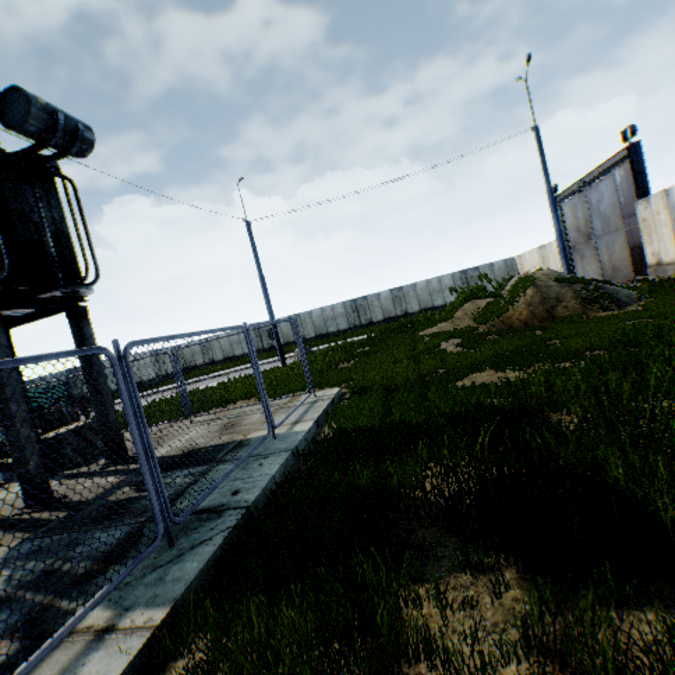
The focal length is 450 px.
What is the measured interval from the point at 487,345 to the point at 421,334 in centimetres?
448

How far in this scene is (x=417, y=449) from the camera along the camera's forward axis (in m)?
5.82

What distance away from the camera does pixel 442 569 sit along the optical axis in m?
3.41

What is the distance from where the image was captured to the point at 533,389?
23.0ft

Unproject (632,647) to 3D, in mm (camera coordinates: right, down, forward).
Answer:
(1531, 1637, 2424)

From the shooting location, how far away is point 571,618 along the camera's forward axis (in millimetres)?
2699

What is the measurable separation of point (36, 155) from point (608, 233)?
2585cm

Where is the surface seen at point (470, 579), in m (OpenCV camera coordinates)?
(0.94, 1.75, 3.23)

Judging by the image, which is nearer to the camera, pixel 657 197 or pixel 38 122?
pixel 38 122

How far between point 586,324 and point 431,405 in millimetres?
8022

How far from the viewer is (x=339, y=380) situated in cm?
1342

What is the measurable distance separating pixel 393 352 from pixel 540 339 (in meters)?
4.40

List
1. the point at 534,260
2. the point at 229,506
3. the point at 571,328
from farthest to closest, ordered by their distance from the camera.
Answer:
the point at 534,260, the point at 571,328, the point at 229,506

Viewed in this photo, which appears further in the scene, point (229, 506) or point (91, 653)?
point (229, 506)

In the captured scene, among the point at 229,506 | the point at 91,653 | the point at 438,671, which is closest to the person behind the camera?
the point at 438,671

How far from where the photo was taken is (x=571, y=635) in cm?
241

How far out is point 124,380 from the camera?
432cm

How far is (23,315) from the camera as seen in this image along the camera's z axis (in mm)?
9248

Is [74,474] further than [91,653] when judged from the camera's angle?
Yes

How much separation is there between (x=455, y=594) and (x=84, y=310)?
8.94m

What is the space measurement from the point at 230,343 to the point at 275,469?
4428 cm

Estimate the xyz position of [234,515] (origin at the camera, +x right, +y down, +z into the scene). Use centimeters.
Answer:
(-118, 203, 488)

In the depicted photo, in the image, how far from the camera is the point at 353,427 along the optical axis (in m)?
7.87
